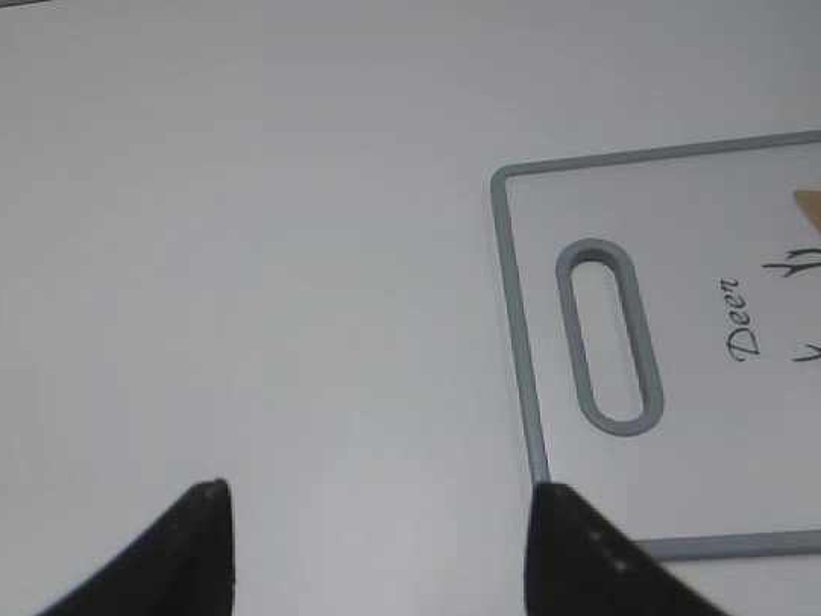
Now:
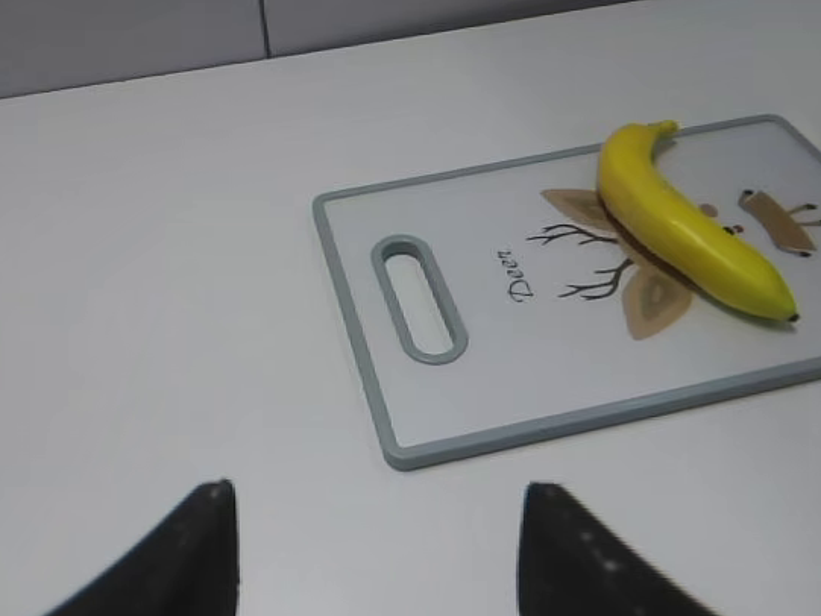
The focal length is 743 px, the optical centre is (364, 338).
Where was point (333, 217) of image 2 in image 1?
[515, 200]
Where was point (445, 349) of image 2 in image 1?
[631, 416]
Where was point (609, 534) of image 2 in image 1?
on the gripper
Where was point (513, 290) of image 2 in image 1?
[733, 342]
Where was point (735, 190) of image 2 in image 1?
out of view
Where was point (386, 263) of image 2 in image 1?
[572, 274]
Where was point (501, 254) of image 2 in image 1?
[725, 284]
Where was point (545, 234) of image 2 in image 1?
[789, 261]
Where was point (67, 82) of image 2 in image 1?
out of view
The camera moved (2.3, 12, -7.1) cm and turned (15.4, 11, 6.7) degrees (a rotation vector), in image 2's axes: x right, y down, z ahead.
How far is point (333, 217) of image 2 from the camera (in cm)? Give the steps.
Match in image 1: (515, 200)
Lens distortion: small
With the camera's turn undone = (515, 200) rotated by (-15.4, -11, -6.7) degrees = (364, 394)
Parallax in y = 394 - 217 = 177 px
Pixels from centre = 394 - 338 = 56 px
Depth = (focal length * move down - pixels from centre * move ahead) / parallax = (743 * 12 - 56 * (-7.1)) / 177 = (8916 - (-397.6)) / 177 = 9313.6 / 177 = 52.6 cm
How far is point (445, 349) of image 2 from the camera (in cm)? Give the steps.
Match in image 1: (631, 416)
Lens distortion: small
With the camera's turn undone = (631, 416) rotated by (-15.4, -11, -6.7) degrees = (508, 595)
Parallax in y = 595 - 349 = 246 px
Pixels from centre = 595 - 338 = 257 px
Depth = (focal length * move down - pixels from centre * move ahead) / parallax = (743 * 12 - 257 * (-7.1)) / 246 = (8916 - (-1824.7)) / 246 = 10740.7 / 246 = 43.7 cm
